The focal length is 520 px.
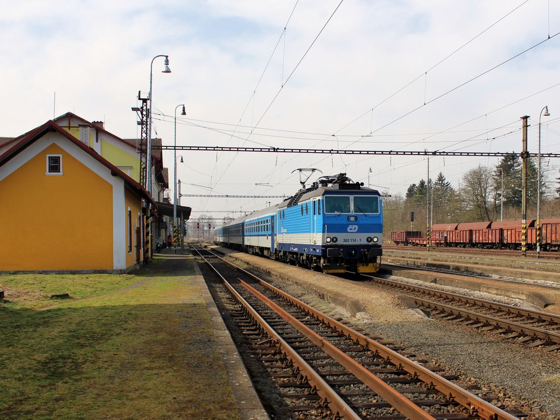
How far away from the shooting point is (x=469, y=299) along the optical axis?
480 inches

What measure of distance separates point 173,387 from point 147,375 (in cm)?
62

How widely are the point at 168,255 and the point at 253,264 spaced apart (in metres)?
12.2

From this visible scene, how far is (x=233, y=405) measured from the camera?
510 centimetres

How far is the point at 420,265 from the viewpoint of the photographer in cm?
2587

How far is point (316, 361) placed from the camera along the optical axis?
24.5 ft

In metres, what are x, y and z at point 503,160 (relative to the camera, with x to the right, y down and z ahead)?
(32.14, -7.12, 74.31)

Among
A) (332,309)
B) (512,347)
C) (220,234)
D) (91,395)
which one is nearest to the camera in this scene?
(91,395)

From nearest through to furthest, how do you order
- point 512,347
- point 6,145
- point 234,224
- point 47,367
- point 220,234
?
point 47,367
point 512,347
point 6,145
point 234,224
point 220,234

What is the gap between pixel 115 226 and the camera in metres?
20.2

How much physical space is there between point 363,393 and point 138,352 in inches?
127

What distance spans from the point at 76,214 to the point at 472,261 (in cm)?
1994

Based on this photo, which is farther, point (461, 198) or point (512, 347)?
point (461, 198)

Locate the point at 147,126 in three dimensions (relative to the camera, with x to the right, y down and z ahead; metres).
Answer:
(-6.68, -4.18, 26.62)

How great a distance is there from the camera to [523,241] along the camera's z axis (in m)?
28.2

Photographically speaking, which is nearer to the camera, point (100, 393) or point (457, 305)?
point (100, 393)

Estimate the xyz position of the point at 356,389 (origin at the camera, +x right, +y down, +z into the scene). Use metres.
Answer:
(0.90, 2.10, 6.09)

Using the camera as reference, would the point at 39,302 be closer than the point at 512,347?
No

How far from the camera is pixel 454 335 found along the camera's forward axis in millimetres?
8917

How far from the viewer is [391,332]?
9164 mm

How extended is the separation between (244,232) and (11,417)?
37041 millimetres

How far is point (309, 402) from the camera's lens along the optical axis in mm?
5769

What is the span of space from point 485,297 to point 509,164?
2623 inches
